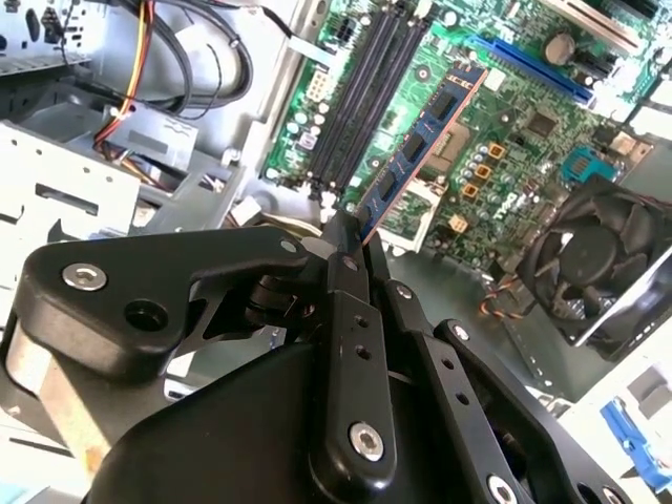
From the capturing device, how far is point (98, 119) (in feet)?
0.917

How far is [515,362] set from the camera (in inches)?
11.45

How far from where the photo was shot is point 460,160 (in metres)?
0.339

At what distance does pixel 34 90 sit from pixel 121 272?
9.15 inches

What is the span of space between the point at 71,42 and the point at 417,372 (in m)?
0.325

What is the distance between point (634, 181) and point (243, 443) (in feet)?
1.121

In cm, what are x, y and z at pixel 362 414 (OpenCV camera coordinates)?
(0.4, 2.6, 6.6)

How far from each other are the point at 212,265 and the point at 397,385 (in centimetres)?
4.6

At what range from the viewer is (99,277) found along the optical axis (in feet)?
0.230

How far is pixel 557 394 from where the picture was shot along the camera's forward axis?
0.277 meters

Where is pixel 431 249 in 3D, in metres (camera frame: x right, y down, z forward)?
(0.089, -0.002, 0.384)

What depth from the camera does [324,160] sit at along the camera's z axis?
33.1cm

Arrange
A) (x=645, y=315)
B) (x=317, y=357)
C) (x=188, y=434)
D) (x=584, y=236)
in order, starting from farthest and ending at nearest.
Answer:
(x=584, y=236) > (x=645, y=315) > (x=317, y=357) > (x=188, y=434)

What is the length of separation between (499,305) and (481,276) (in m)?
0.051

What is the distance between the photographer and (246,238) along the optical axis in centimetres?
10.3

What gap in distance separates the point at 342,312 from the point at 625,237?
24.0 centimetres

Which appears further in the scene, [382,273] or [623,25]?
[623,25]

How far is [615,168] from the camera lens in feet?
1.036

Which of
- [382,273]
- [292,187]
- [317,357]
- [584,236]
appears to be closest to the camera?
[317,357]

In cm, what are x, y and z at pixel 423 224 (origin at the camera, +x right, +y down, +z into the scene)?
(7.5, -2.3, 35.3)

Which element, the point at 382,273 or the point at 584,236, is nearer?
the point at 382,273

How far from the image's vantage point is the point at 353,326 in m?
0.088

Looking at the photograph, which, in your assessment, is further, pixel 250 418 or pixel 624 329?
pixel 624 329
